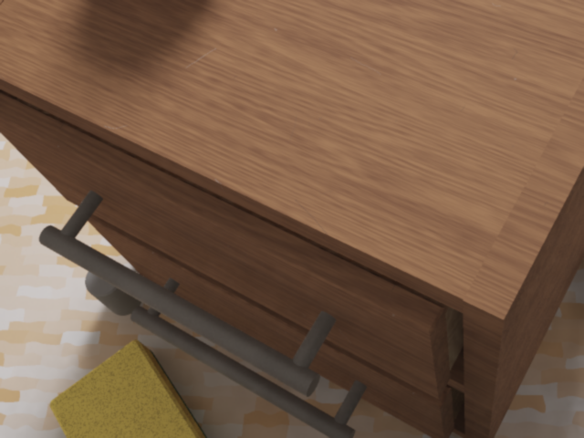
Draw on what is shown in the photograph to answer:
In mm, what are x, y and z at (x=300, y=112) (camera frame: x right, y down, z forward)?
(3, -43, 319)

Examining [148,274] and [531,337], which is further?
[148,274]

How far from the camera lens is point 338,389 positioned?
531mm

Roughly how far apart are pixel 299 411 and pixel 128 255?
0.16 meters

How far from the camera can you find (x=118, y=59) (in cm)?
35.0

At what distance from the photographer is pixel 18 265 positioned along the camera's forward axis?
2.042 ft

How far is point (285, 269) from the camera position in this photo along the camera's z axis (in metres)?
0.32

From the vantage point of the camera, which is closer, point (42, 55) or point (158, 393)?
point (42, 55)

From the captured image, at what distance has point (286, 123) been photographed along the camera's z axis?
318mm

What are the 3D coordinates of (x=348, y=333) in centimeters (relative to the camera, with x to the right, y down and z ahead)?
(2.6, 5.2, 36.2)

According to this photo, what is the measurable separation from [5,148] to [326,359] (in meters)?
0.37

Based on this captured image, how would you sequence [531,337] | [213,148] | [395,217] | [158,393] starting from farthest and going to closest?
[158,393]
[531,337]
[213,148]
[395,217]

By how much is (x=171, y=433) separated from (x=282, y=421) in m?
0.07

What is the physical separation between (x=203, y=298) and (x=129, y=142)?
0.644 feet

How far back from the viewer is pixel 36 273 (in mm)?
616

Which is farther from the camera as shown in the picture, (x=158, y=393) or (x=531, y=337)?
(x=158, y=393)

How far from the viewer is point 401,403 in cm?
44.5

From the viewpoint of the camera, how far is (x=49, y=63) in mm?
357

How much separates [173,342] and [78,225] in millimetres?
124

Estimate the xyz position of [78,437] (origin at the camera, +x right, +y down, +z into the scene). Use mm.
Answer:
(-140, 143, 521)

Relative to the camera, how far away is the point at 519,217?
281mm

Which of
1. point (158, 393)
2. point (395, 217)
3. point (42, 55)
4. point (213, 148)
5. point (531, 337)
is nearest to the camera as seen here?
point (395, 217)

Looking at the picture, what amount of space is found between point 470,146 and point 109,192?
0.17 m
